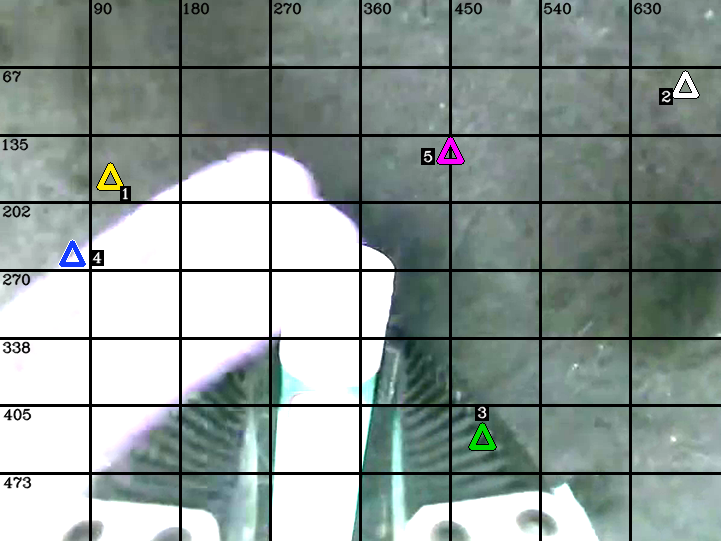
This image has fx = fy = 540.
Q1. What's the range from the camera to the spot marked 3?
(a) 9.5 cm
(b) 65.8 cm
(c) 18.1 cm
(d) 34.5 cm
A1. (a)

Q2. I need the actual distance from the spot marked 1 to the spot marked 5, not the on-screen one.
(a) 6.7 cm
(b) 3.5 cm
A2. (a)

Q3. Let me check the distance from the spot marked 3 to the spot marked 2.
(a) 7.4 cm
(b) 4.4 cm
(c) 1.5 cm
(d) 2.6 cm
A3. (a)

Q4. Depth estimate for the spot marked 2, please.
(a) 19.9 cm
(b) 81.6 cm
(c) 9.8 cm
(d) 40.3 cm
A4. (c)

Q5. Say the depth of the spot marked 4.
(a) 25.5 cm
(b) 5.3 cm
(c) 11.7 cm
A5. (c)

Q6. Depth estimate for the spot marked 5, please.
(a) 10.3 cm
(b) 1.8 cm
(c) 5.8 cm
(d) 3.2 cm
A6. (a)

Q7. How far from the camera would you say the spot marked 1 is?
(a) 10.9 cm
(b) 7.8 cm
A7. (a)

